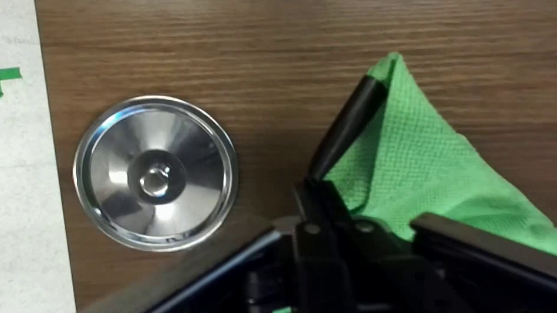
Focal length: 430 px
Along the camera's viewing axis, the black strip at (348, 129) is 18 centimetres out.
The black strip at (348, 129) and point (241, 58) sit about 10 centimetres from each other.
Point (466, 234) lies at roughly 13 centimetres from the camera.
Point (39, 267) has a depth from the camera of 104 centimetres.
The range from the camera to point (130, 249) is 28 centimetres.
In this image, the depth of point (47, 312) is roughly 107 centimetres.
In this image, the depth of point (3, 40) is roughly 90 centimetres.
